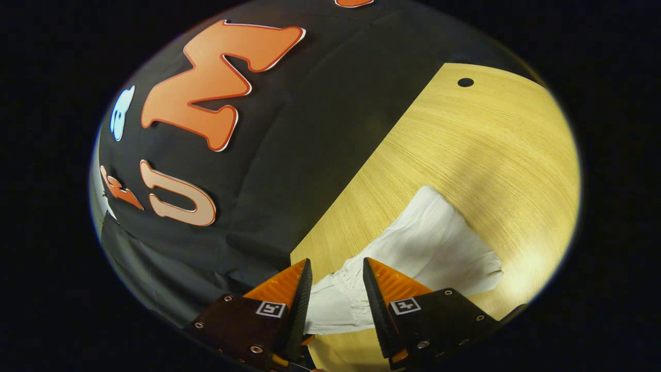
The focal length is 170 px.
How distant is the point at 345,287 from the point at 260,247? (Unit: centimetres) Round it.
About 39cm
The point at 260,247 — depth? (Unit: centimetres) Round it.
About 57cm
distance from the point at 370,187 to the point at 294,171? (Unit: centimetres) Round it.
About 21cm
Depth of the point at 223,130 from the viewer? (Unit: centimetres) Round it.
About 28cm
